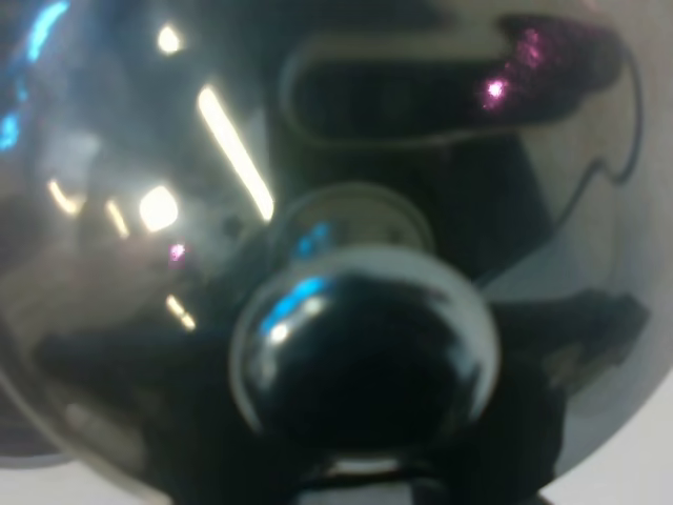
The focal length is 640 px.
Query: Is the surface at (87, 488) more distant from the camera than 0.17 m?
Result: yes
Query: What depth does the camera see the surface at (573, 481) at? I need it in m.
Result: Close to 0.304 m.
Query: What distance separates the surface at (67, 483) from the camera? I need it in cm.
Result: Approximately 20.9 cm.
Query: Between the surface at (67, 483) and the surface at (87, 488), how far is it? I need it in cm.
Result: 0.7 cm or so.
